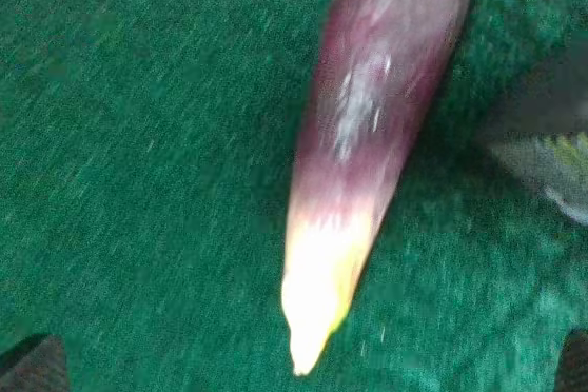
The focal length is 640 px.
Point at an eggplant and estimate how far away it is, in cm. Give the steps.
Pixel: (364, 142)
Edge pixels: (299, 134), (400, 175)
Apparent size = sqrt((400 - 299)**2 + (175 - 134)**2) = 109 px
Actual size ~ 4.1 cm
Depth = focal length * actual size / apparent size = 640 * 4.1 / 109 = 24.1 cm
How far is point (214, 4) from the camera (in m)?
0.254
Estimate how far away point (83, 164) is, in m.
0.257
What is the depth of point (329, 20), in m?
0.236
